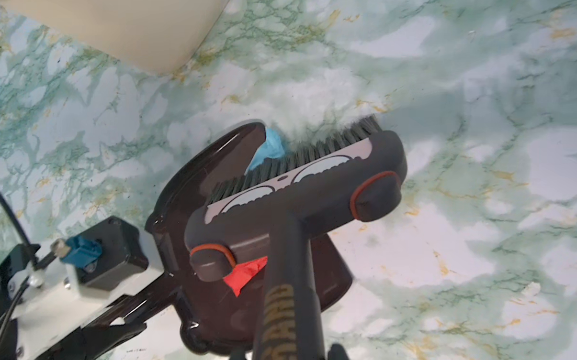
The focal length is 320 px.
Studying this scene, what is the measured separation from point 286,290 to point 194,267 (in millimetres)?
80

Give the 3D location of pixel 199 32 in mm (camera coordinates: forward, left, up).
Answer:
(334, 93, 145)

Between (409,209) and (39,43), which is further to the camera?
(39,43)

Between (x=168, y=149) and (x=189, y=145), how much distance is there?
2.9 centimetres

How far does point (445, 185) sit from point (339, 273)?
99 mm

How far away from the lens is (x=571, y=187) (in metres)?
0.206

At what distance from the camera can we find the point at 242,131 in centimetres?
29.1

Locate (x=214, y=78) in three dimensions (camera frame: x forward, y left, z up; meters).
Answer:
(0.331, 0.076, 0.098)

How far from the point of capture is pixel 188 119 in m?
0.339

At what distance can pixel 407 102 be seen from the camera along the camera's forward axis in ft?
0.826

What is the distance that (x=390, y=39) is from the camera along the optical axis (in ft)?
0.860

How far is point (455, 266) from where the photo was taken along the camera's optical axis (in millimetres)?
227

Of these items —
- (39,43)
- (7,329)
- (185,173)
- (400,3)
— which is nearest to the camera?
(7,329)

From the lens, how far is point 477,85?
23.4 centimetres

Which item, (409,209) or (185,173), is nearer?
(409,209)

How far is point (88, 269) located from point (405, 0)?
11.38 inches

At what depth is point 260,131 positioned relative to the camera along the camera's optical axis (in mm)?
287
